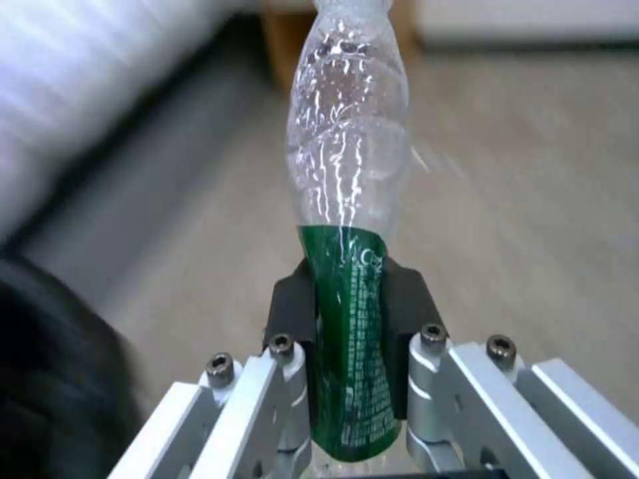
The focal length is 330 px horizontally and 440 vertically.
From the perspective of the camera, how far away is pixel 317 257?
0.111 m
